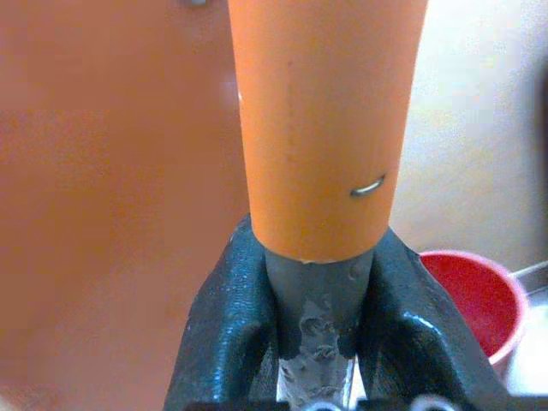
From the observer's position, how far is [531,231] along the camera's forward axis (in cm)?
85.6

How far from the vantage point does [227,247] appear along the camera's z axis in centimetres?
7.5

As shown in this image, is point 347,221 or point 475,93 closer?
point 347,221

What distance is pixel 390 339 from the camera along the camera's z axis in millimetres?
61

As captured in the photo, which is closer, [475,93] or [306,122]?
[306,122]

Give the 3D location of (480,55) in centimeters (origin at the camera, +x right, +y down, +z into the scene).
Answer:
(36.1, -26.5, 61.5)

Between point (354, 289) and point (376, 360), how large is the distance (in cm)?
1.5

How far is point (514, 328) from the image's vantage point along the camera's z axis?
1.823 feet

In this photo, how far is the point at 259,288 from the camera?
65mm

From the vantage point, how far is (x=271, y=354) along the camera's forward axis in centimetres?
6.6

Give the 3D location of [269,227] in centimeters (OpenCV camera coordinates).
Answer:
(-0.1, 0.4, 5.8)

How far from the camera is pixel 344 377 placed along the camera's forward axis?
0.083 meters

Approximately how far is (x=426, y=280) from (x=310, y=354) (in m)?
0.029

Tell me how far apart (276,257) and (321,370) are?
0.110ft

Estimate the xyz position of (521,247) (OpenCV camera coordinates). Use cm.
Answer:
(61.6, 10.8, 87.3)

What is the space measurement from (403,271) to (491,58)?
2.353 ft

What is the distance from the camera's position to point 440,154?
27.47 inches

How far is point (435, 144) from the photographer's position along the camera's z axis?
683 millimetres

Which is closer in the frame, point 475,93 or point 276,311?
point 276,311

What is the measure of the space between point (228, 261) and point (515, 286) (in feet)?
2.346

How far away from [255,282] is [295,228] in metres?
0.016
